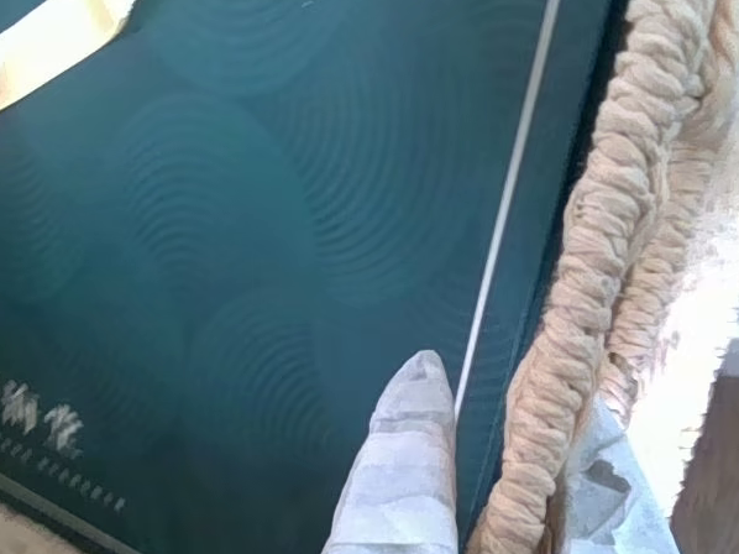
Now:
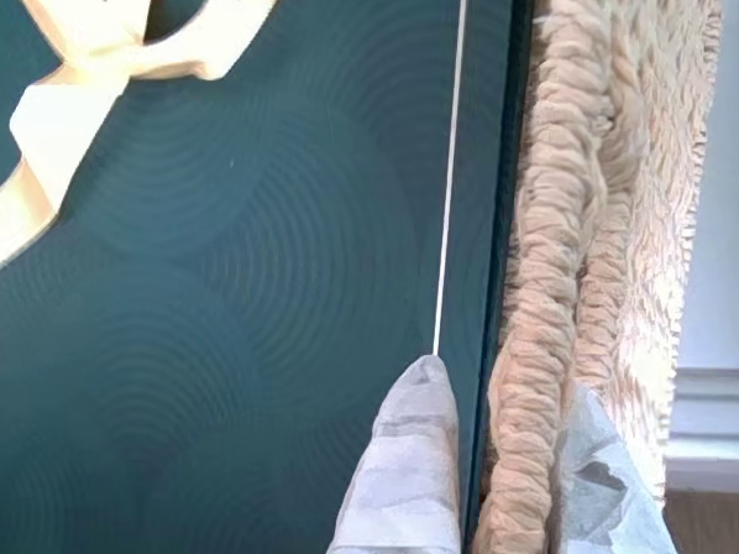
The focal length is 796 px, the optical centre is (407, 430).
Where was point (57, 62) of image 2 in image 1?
out of view
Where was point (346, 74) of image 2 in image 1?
out of view
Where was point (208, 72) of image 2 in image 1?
out of view
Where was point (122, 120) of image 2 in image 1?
out of view
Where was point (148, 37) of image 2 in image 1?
out of view
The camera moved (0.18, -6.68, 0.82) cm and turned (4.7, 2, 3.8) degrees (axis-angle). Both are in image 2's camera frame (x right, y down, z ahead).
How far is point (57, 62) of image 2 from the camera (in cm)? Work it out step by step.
Match in image 1: out of view, so can't triangulate
Depth by eye ≈ 19.7 cm
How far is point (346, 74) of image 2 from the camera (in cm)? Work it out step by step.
Match in image 1: out of view, so can't triangulate
Depth by eye ≈ 16.7 cm
